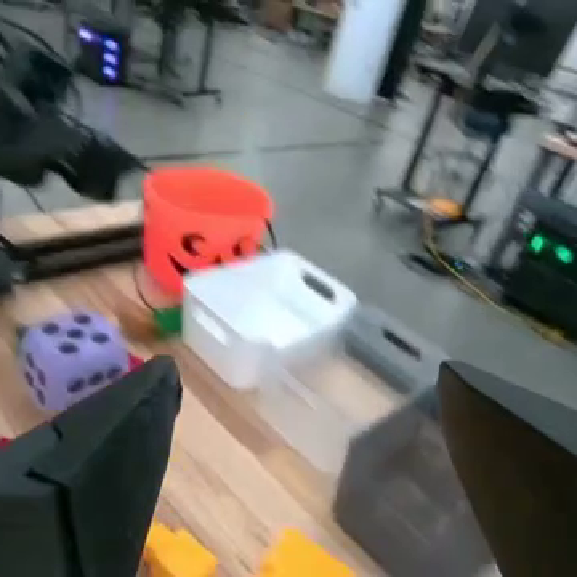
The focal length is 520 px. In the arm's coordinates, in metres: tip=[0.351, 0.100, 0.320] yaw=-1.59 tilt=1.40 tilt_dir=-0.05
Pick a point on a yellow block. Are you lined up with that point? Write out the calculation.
Yellow block: pixel (300, 553)
Where the gripper would land if it went straight down: below the picture
Offset right in the picture: about 0.081 m
Offset up in the picture: about 0.164 m
Picture right, in the arm's axes = (cos(yaw), sin(yaw)) = (cos(-1.59), sin(-1.59)) = (-0.019, -1.000)
Picture up, in the arm's axes = (-sin(yaw), cos(yaw)) = (1.000, -0.019)
Move = offset right * picture right + offset up * picture up = 0.081 * (-0.019, -1.000) + 0.164 * (1.000, -0.019) = (0.162, -0.084) m
Goal = tip + move = (0.351, 0.100) + (0.162, -0.084) = (0.513, 0.016) m
Length of the move = sqrt(0.162^2 + (-0.084)^2) = 0.182 m
Lined up (within 0.02 m)? 0.182 >= 0.02, so no
